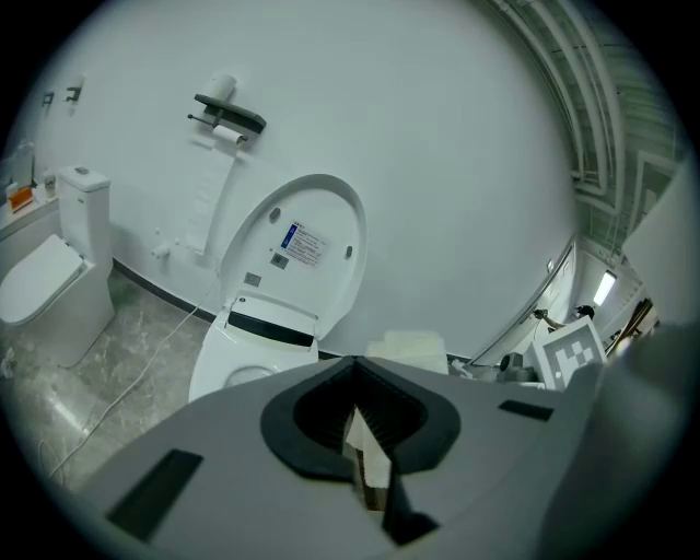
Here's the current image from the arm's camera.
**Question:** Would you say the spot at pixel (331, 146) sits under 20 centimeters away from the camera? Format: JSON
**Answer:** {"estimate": false}

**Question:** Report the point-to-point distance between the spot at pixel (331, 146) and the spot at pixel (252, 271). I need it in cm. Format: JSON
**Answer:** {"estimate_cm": 51.9}

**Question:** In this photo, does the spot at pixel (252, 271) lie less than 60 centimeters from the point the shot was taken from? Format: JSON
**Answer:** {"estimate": true}

